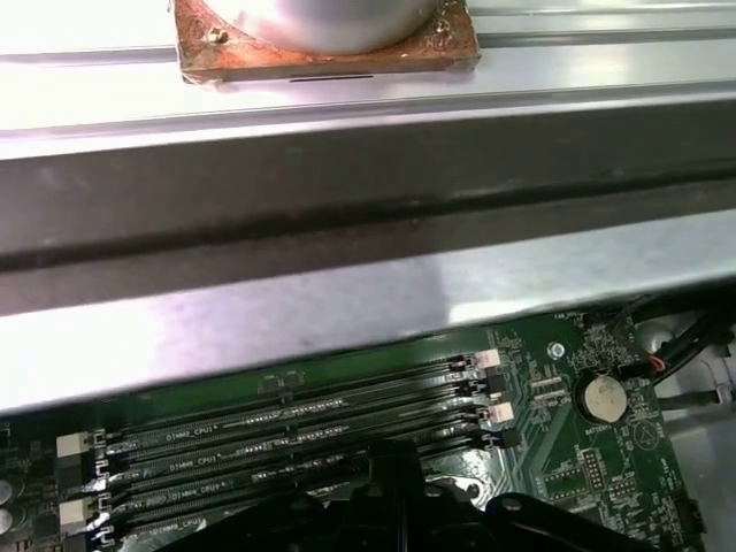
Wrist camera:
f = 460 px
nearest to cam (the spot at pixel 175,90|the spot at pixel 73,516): the spot at pixel 73,516
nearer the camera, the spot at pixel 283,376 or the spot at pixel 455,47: the spot at pixel 283,376
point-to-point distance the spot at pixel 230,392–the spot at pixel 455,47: 21.0 cm
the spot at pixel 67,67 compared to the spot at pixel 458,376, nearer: the spot at pixel 458,376
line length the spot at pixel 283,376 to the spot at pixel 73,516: 7.9 cm
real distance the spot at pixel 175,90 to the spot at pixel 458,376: 19.0 cm
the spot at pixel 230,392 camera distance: 17.2 cm
